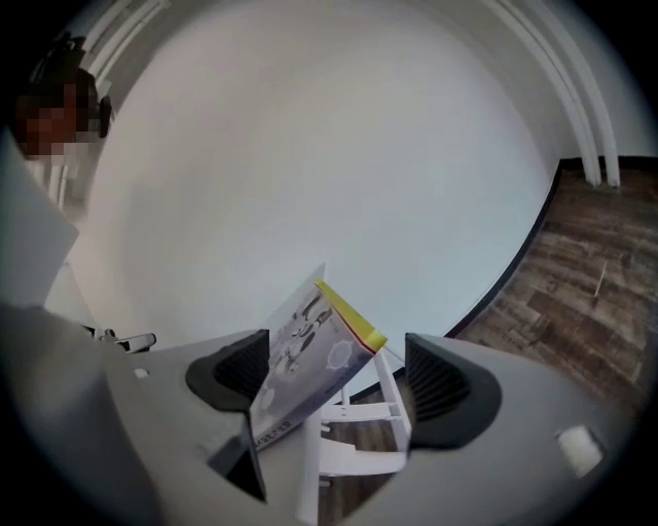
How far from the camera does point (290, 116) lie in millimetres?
404

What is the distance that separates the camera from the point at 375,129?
41.7 centimetres

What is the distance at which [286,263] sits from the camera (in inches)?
21.47

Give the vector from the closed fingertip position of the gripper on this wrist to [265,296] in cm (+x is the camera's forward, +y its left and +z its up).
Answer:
(47.8, 25.4, -9.5)

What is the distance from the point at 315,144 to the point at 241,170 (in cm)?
26.8

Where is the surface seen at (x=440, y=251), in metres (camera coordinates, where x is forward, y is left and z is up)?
(0.527, -0.421, 0.032)

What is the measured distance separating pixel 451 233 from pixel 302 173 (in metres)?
0.583

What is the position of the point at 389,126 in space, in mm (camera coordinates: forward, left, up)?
(412, -195, 448)

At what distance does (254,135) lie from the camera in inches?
16.46

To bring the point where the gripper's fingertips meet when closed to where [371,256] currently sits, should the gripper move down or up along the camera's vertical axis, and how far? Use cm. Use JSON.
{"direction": "up", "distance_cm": 6.4}

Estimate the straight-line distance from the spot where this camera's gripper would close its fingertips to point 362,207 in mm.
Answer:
458

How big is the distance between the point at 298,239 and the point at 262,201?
0.180 m

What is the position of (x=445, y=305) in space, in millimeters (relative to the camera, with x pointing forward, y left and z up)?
(597, -519, -210)

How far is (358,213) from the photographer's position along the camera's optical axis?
0.496m

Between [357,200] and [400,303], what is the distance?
0.436 metres

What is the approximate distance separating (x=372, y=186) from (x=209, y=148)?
620mm

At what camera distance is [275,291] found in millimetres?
578

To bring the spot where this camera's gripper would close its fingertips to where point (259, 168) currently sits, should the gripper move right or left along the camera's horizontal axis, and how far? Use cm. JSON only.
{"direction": "left", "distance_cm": 23.3}

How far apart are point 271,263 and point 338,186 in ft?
1.164

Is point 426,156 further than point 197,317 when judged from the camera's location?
No

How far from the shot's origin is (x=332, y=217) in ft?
1.642

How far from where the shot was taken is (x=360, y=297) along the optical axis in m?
0.583

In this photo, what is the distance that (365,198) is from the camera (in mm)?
483
